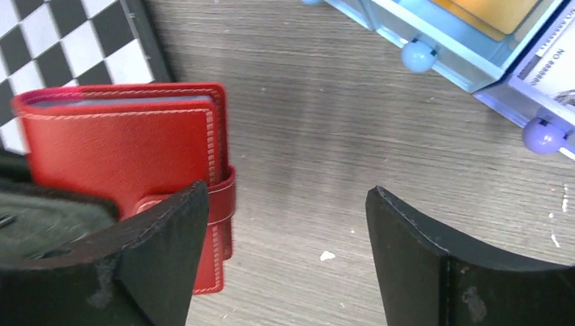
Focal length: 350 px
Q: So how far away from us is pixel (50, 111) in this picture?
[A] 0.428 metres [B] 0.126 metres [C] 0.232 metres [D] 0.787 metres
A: [B] 0.126 metres
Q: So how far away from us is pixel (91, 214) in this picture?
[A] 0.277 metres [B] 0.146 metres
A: [B] 0.146 metres
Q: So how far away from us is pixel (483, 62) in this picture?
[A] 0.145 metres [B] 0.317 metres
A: [A] 0.145 metres
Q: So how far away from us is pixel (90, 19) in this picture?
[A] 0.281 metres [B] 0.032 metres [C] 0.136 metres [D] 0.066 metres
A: [A] 0.281 metres
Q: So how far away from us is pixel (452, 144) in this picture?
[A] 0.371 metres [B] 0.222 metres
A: [B] 0.222 metres
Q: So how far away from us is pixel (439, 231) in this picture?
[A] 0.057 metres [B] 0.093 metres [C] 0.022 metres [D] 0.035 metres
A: [B] 0.093 metres
